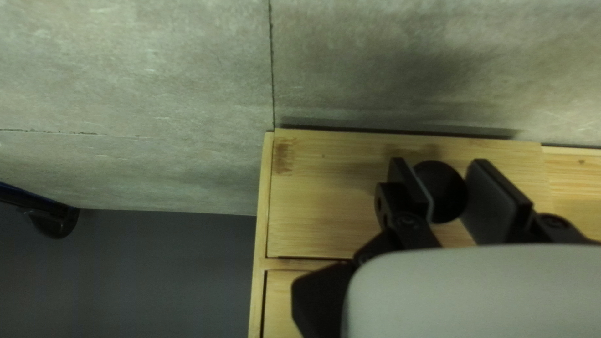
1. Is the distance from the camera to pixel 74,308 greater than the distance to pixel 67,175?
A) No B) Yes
B) Yes
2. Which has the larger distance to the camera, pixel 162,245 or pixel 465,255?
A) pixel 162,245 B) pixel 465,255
A) pixel 162,245
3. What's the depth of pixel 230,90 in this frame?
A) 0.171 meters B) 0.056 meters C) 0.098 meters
A) 0.171 meters
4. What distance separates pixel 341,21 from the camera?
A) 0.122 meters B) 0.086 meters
A) 0.122 meters
